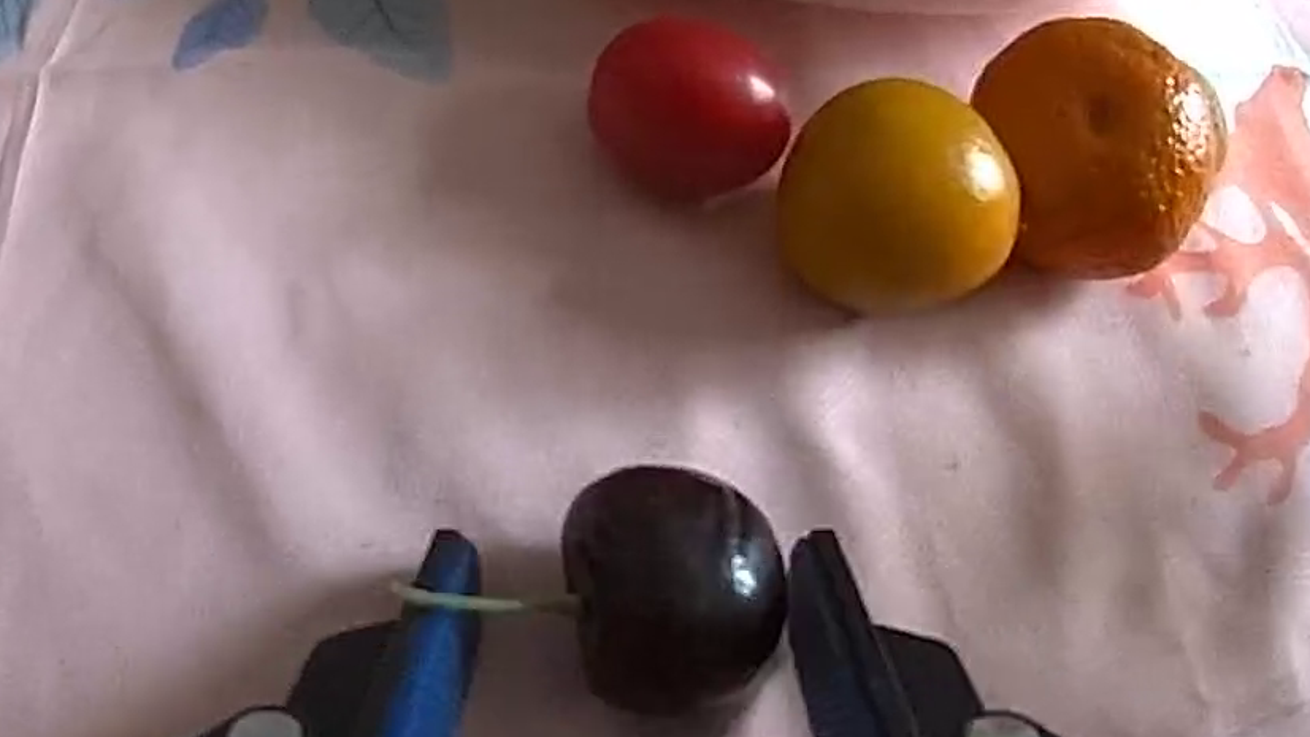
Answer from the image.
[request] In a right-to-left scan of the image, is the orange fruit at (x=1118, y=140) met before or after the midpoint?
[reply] before
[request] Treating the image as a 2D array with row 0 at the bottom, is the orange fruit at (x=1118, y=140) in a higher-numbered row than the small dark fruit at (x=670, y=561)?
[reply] yes
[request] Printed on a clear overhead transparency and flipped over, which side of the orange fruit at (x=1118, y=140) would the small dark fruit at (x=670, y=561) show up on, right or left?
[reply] right
